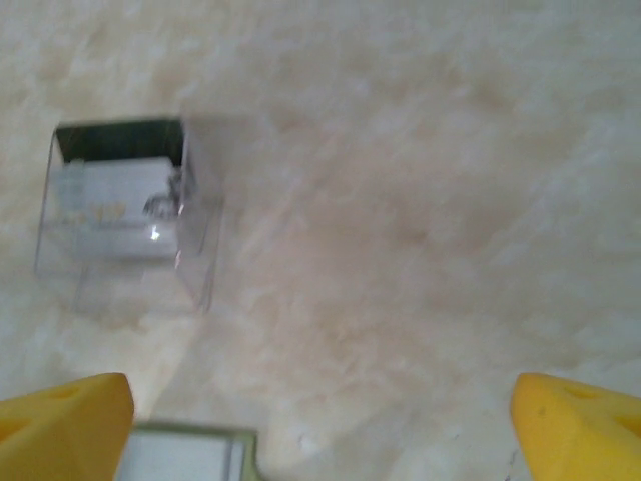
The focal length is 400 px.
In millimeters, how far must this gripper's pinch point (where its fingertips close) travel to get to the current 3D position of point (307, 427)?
168

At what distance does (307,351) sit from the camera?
259 mm

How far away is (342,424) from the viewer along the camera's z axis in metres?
0.240

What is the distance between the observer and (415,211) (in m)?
0.283

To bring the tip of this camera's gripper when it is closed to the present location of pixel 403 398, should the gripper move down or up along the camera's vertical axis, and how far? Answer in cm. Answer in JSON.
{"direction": "down", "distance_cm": 5.9}

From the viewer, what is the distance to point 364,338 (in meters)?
0.257

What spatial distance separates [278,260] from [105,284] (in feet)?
0.442

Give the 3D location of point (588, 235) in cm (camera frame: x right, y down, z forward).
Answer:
(17.8, -0.6, 25.9)

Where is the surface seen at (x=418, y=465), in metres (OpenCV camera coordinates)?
(0.057, 0.128, 0.227)

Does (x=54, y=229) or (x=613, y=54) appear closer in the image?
(x=54, y=229)

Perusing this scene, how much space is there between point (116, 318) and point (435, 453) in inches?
9.21

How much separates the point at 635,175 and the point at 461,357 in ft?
0.581

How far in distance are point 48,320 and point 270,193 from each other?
7.59 inches

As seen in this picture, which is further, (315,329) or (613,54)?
(613,54)

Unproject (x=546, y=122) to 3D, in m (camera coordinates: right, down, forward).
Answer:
(0.170, -0.092, 0.293)

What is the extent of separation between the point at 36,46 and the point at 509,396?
1.762ft

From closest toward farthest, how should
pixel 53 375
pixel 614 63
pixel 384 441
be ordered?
pixel 384 441
pixel 53 375
pixel 614 63

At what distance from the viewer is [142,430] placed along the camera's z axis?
0.831 feet

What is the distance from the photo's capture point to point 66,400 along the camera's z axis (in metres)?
0.076

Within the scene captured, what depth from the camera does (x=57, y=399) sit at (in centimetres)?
7.6

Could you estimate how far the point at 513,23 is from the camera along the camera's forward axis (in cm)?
33.1

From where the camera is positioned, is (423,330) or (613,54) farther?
(613,54)

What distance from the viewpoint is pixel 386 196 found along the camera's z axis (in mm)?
291

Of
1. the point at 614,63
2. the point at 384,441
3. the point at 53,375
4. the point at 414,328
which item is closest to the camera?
the point at 384,441

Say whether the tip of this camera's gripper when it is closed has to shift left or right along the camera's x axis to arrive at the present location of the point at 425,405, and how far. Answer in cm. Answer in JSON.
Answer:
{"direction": "right", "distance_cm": 6.3}

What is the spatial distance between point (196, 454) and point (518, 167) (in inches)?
11.34

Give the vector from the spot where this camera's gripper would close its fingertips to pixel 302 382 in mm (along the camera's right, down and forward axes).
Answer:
(-12, 53, 159)
